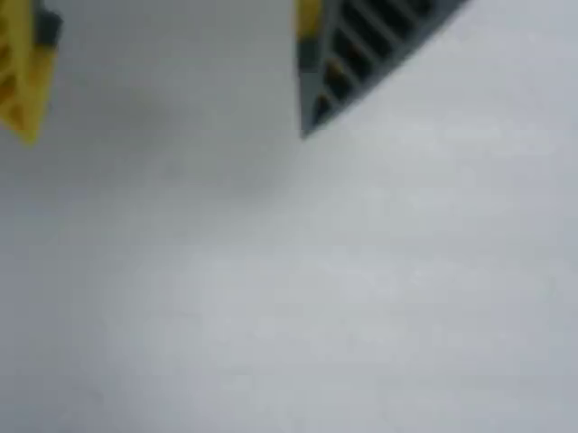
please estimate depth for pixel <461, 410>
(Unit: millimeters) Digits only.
135
